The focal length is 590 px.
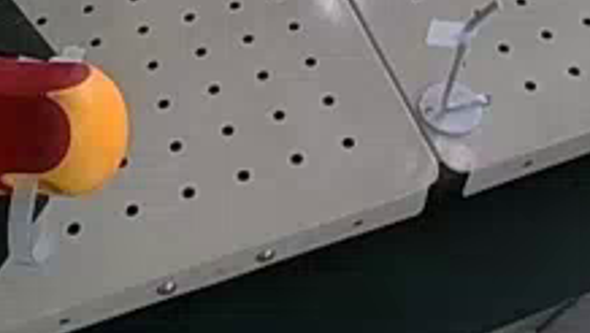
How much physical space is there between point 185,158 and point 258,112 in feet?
0.154

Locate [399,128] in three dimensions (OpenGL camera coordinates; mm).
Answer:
(56, 21, -314)

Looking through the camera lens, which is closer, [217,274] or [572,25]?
[217,274]

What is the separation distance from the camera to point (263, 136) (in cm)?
31.3

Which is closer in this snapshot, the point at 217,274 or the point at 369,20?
the point at 217,274

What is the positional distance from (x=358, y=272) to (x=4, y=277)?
172 millimetres

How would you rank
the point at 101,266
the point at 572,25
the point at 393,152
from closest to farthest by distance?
the point at 101,266 → the point at 393,152 → the point at 572,25

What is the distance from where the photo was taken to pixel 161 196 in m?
0.299

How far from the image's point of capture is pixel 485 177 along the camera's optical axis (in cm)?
31.1

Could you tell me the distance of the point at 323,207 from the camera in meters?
0.294

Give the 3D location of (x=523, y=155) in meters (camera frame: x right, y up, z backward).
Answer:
(0.120, 0.006, -0.307)

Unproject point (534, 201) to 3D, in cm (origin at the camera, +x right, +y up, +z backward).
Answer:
(13.1, -1.9, -32.3)

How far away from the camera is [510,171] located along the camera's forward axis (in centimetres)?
31.5

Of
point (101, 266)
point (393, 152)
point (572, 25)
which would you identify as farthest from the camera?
point (572, 25)

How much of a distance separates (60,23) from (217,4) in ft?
0.317

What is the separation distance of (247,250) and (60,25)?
187 mm

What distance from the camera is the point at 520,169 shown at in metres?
0.316

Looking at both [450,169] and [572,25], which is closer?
[450,169]

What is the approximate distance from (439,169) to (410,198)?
24 mm

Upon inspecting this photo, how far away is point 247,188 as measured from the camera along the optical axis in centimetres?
30.0

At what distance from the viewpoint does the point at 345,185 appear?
0.982ft

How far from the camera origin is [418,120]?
31.7 centimetres

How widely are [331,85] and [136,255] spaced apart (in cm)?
13.8
